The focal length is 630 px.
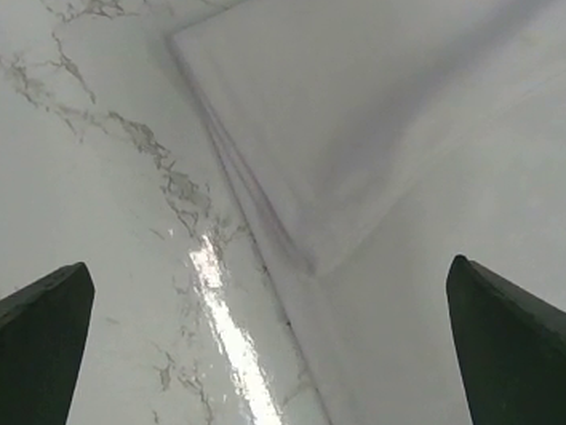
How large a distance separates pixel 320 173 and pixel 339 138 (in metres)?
0.02

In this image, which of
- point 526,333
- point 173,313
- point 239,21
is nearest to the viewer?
point 526,333

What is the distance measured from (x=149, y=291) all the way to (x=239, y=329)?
0.159ft

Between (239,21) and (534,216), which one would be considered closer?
(239,21)

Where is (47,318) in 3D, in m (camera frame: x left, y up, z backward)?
(0.046, -0.020, -0.120)

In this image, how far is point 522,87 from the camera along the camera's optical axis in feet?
1.01

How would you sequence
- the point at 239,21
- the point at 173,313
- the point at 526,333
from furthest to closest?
the point at 173,313
the point at 239,21
the point at 526,333

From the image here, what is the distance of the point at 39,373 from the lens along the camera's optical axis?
4.60 inches

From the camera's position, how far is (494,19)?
0.997 feet

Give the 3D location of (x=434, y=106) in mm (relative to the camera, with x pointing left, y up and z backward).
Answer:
(-74, 52, -307)

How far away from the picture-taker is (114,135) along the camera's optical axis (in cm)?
30.3

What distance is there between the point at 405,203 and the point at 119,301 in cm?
15.0

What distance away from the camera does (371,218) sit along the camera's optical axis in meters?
0.31

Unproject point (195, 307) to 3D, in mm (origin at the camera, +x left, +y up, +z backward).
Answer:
(44, -47, -314)

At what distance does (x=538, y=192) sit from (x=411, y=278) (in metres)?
0.08

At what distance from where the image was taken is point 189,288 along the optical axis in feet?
1.03

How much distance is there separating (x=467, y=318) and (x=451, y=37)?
204 millimetres

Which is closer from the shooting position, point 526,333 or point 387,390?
point 526,333

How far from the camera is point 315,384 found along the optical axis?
0.32 m

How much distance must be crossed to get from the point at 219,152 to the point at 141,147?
3.8 cm

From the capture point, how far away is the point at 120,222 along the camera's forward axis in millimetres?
308

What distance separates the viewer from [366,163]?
1.014ft
